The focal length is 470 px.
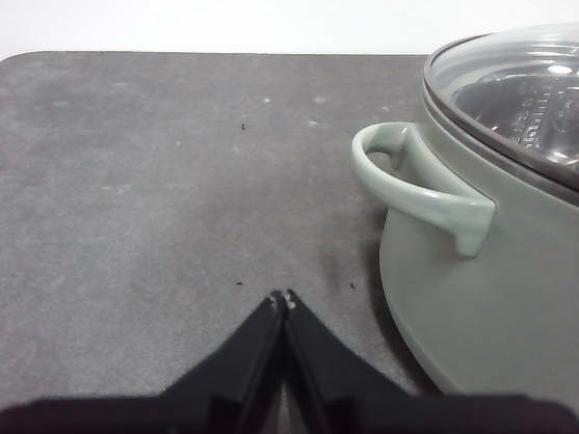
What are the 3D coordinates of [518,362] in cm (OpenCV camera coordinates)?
(8.7, 5.6, 18.3)

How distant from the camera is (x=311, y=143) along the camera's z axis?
47.9 cm

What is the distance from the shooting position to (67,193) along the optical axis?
387 millimetres

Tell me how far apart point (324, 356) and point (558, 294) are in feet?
0.359

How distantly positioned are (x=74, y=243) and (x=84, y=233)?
1.3 centimetres

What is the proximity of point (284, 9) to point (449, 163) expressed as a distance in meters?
0.603

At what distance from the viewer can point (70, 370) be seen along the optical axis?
249mm

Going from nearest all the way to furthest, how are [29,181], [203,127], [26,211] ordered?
1. [26,211]
2. [29,181]
3. [203,127]

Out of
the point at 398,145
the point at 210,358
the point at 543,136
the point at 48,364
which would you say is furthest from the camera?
the point at 543,136

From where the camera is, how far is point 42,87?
0.588 metres

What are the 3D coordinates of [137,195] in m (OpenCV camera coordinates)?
(-0.125, -0.018, 0.389)

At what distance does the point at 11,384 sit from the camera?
24.0 centimetres

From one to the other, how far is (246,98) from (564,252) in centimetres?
47.4

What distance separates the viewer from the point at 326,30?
0.735m

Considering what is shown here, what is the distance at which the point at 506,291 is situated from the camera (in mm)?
179

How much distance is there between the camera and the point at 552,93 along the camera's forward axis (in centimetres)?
29.8

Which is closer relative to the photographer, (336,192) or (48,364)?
(48,364)

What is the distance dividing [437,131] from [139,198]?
0.859ft

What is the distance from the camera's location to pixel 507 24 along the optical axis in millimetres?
750

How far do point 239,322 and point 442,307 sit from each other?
120mm

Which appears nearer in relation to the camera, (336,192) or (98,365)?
(98,365)

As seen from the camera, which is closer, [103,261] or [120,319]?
[120,319]

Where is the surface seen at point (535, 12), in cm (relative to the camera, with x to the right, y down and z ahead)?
(38.5, -32.0, 74.2)
